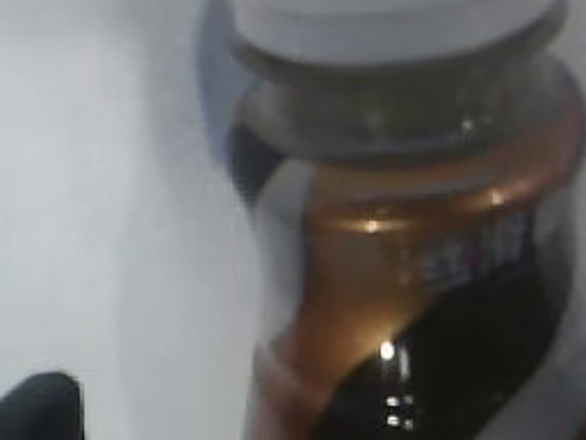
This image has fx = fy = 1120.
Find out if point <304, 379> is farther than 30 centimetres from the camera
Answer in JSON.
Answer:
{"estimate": false}
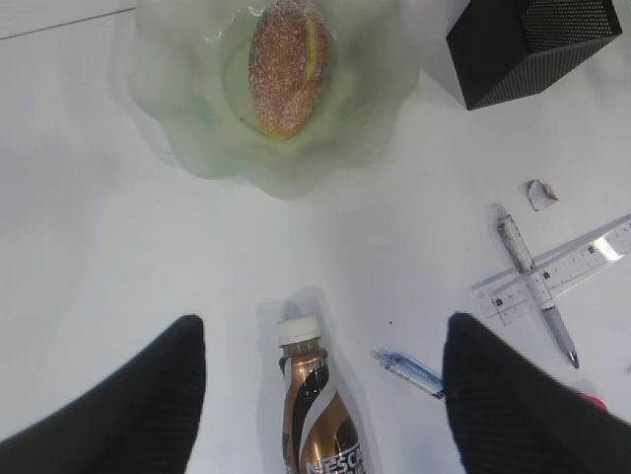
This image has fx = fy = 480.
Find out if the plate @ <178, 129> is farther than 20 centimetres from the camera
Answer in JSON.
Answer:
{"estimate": true}
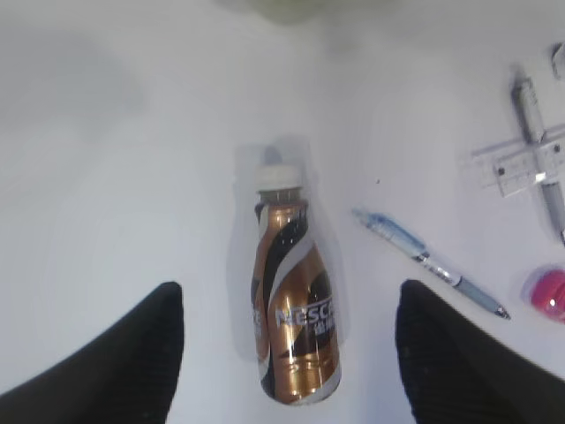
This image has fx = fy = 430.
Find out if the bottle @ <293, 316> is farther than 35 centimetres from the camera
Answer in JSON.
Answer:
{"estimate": false}
